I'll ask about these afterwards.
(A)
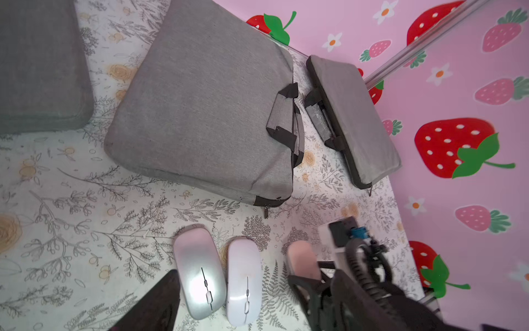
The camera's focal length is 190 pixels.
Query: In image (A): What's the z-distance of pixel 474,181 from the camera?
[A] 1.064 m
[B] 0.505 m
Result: [B] 0.505 m
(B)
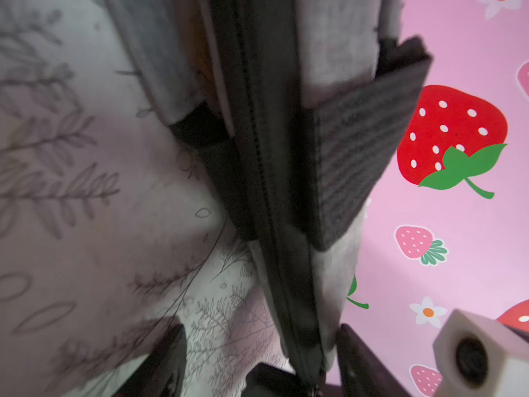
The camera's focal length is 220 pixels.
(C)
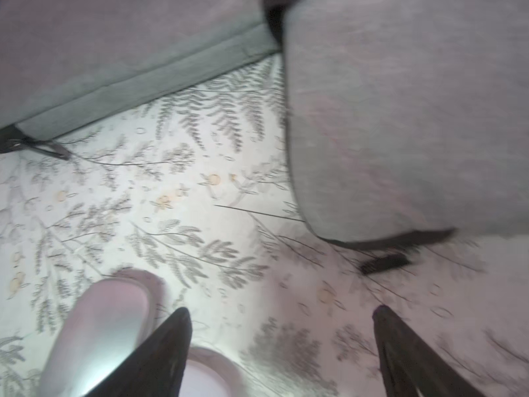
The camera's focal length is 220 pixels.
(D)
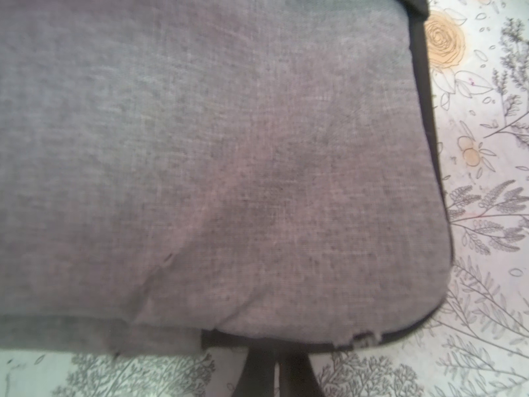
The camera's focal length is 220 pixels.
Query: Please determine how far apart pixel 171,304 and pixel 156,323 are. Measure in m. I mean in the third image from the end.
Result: 0.007 m
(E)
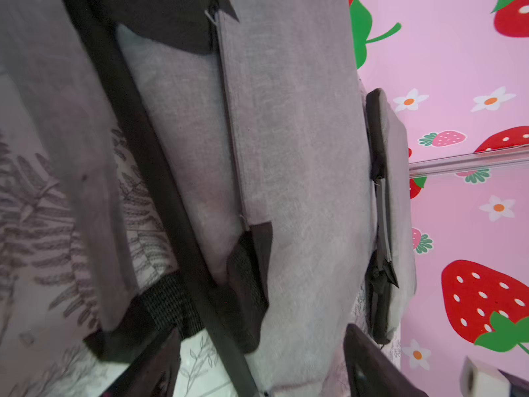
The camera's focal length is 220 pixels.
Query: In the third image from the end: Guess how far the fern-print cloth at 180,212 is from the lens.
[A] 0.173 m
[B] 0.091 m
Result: [A] 0.173 m
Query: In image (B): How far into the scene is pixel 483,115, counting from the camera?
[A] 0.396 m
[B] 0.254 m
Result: [A] 0.396 m
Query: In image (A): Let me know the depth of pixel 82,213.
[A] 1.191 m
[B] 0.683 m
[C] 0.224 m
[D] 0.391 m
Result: [C] 0.224 m
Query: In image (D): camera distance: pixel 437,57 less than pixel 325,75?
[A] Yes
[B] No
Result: [B] No
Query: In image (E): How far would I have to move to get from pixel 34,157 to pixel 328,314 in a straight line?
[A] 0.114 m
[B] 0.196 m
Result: [B] 0.196 m
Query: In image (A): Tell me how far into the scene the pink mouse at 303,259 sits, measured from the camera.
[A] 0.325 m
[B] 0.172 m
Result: [A] 0.325 m
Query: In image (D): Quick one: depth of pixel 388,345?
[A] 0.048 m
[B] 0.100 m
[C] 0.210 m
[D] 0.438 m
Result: [B] 0.100 m
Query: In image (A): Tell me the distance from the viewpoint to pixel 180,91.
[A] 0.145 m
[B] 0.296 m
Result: [B] 0.296 m
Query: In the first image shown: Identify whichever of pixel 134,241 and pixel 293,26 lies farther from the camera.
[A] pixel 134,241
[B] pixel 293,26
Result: [B] pixel 293,26
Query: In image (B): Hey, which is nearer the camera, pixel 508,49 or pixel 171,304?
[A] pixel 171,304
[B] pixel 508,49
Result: [A] pixel 171,304
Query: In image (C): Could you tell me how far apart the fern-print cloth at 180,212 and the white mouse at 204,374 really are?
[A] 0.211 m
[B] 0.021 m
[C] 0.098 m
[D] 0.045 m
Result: [C] 0.098 m
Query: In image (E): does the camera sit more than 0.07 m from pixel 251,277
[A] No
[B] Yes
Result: [B] Yes
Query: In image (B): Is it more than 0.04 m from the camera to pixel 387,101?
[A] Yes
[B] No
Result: [A] Yes
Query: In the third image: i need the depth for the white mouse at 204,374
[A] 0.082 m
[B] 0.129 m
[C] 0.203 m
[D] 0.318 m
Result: [B] 0.129 m
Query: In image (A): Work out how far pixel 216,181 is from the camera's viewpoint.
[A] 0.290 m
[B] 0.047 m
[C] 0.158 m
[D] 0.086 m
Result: [A] 0.290 m
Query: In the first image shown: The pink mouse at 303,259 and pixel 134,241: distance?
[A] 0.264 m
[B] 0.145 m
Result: [A] 0.264 m
